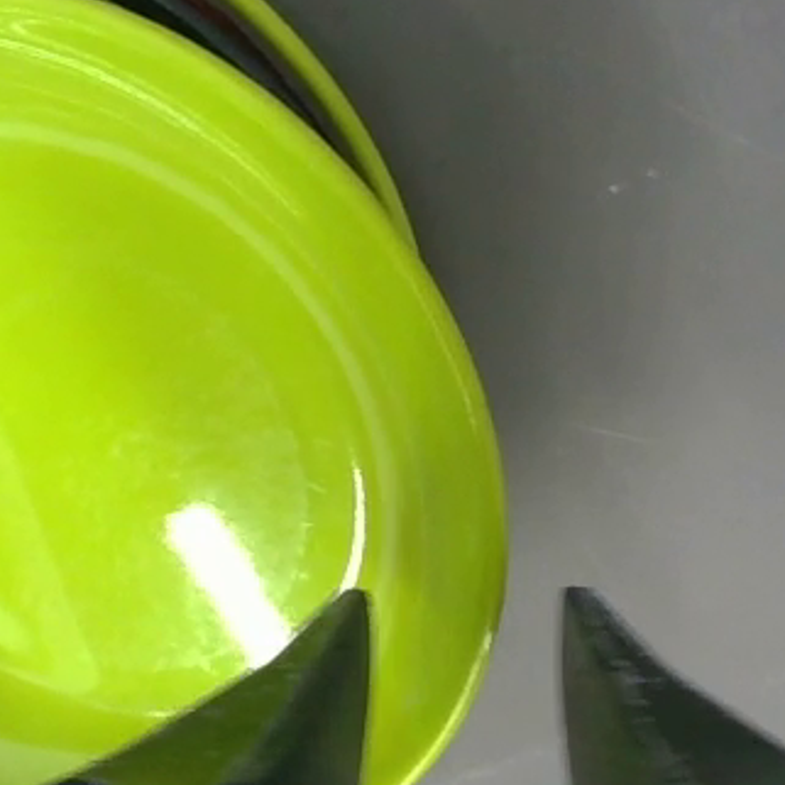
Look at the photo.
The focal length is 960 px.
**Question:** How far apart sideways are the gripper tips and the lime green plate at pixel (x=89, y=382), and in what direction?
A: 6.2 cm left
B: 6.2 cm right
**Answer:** A

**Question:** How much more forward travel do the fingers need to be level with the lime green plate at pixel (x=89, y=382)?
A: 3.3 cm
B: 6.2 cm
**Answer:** A

